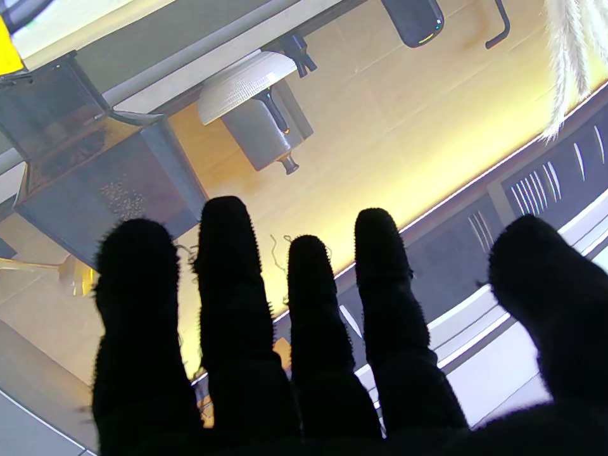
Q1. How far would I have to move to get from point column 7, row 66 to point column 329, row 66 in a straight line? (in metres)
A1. Best guess: 0.392 metres.

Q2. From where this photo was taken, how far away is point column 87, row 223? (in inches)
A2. Roughly 18.3 inches.

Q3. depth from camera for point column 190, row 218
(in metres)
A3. Somewhere near 0.500 metres.

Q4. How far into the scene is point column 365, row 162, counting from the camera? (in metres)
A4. Depth: 0.546 metres.

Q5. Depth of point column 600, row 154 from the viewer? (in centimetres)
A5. Roughly 65.8 centimetres from the viewpoint.

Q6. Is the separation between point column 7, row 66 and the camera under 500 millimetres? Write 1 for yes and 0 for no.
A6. 1

